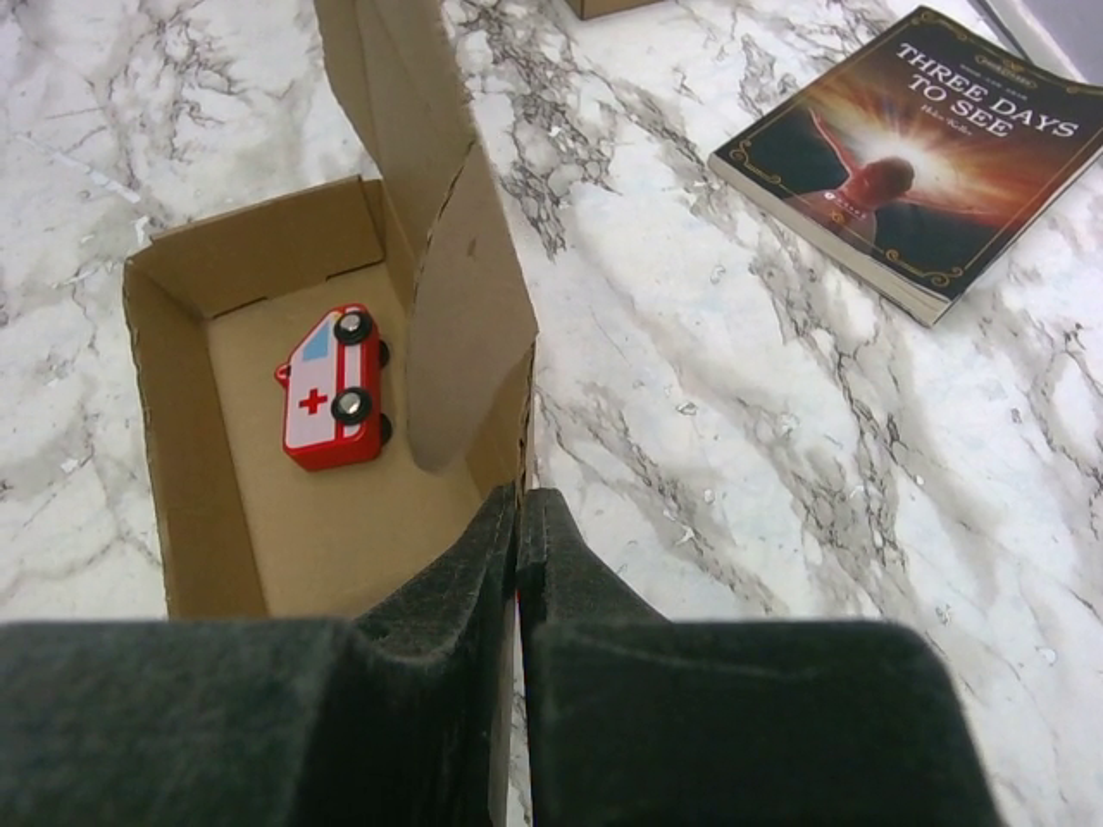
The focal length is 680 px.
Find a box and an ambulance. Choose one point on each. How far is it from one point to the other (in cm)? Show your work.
Box: at (190, 276), depth ≈ 28.8 cm
Ambulance: at (331, 388), depth ≈ 27.3 cm
Difference across the image ≈ 8.2 cm
Depth difference = 28.8 - 27.3 = 1.5 cm
Total distance = √(difference across the image² + depth difference²) = √(8.2² + 1.5²) = 8.3 cm
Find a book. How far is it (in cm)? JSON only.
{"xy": [914, 155], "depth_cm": 36.7}
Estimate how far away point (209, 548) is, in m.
0.238
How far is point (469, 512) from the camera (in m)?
0.270
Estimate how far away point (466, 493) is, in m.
0.273
